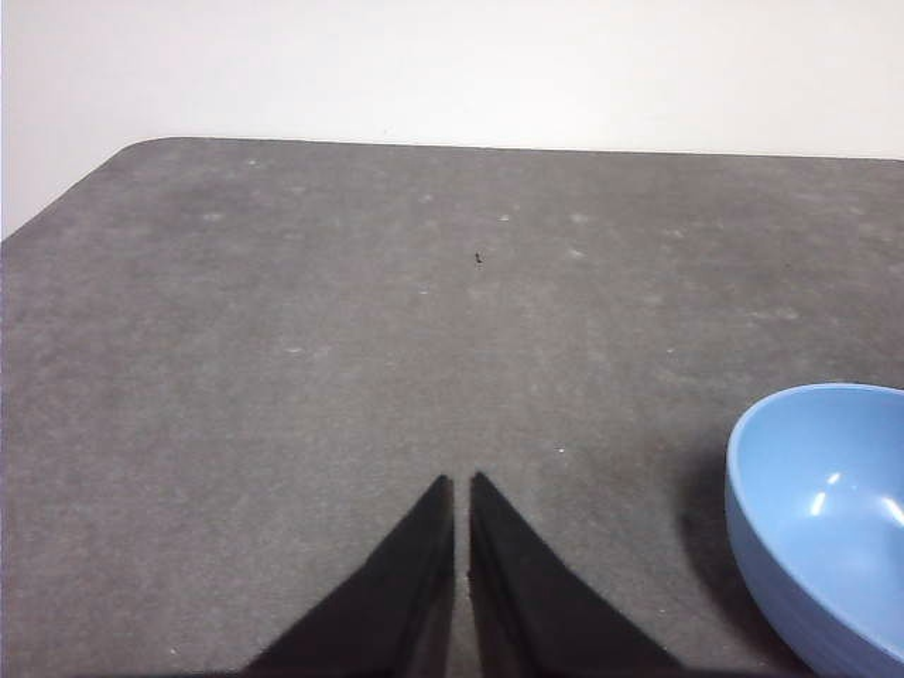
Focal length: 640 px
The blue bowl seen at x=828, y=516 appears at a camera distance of 265 mm.
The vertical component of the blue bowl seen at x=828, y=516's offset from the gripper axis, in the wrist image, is 90 mm down.
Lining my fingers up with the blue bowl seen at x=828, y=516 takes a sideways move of 149 mm to the right.
